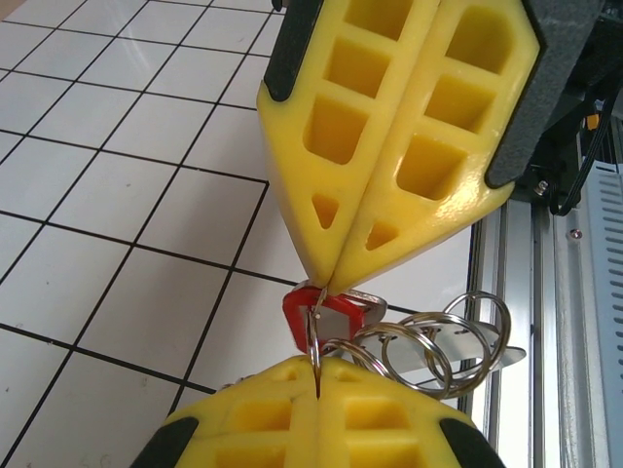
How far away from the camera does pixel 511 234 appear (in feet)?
1.132

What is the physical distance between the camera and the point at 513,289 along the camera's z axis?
0.318 meters

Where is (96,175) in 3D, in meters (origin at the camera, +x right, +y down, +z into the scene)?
(-0.225, -0.064, 0.405)

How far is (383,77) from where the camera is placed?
6.9 centimetres

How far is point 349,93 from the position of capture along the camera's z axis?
0.070m

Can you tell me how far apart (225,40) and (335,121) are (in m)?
0.525

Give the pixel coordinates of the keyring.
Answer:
[443,341]

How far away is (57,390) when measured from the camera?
0.960 feet

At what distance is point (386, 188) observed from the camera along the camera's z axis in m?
0.072

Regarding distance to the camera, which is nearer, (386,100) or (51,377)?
(386,100)

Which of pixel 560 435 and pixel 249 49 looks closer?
pixel 560 435

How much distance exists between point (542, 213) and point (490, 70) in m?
0.336

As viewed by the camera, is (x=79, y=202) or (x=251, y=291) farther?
(x=79, y=202)

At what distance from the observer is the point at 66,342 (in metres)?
0.311

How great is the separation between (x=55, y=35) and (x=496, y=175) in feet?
2.245

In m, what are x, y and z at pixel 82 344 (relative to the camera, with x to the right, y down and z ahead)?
(-0.185, 0.088, 0.310)

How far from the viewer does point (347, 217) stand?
2.85 inches

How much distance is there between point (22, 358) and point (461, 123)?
0.368 meters

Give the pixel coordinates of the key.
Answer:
(336, 312)
